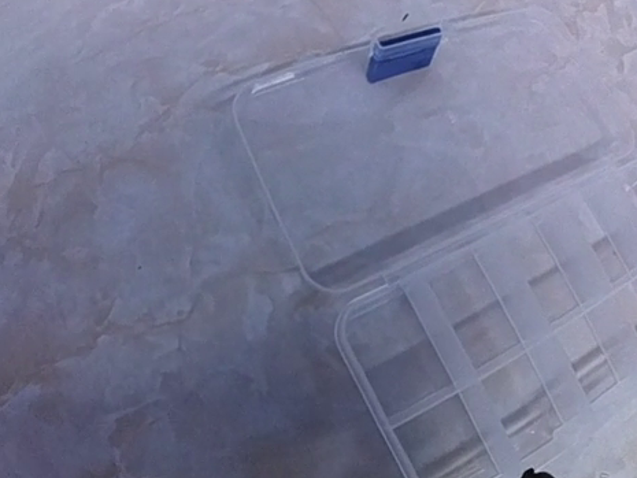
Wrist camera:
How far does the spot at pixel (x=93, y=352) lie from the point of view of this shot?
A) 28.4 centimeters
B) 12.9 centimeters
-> B)
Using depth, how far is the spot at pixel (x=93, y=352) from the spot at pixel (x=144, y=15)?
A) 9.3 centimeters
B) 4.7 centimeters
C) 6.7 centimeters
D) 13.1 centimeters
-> D)
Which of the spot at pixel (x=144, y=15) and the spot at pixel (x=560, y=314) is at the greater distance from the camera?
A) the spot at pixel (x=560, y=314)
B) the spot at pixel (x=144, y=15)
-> B)
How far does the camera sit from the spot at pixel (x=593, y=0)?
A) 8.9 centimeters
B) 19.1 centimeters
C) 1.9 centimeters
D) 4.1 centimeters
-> B)
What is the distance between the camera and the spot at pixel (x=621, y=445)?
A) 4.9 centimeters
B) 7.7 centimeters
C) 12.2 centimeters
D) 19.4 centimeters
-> C)
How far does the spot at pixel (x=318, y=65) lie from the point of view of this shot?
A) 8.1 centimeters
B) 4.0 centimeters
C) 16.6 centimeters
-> C)
